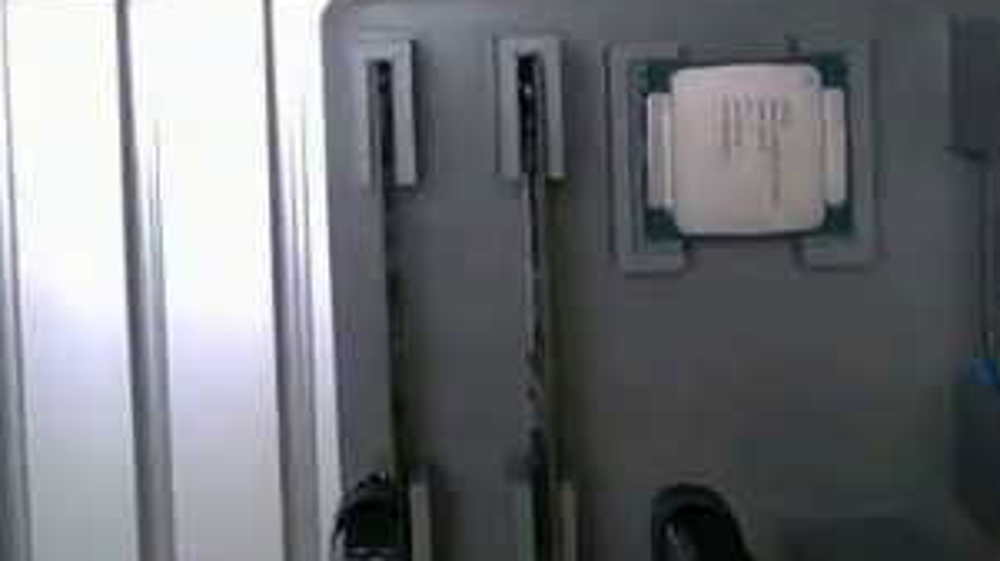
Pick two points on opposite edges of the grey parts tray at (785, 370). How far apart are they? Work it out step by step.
True size ~ 16.5 cm
Opposite edges: (339, 354), (980, 325)
Apparent size = sqrt((980 - 339)**2 + (354 - 325)**2) = 642 px
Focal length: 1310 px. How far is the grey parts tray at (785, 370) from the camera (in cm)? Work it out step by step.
Depth = focal length * true size / apparent size = 1310 * 16.5 / 642 = 33.7 cm
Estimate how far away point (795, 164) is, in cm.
32.1
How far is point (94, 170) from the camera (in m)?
0.351
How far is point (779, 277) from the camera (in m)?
0.335
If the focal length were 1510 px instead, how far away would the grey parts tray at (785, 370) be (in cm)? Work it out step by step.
Depth = focal length * true size / apparent size = 1510 * 16.5 / 642 = 38.8 cm
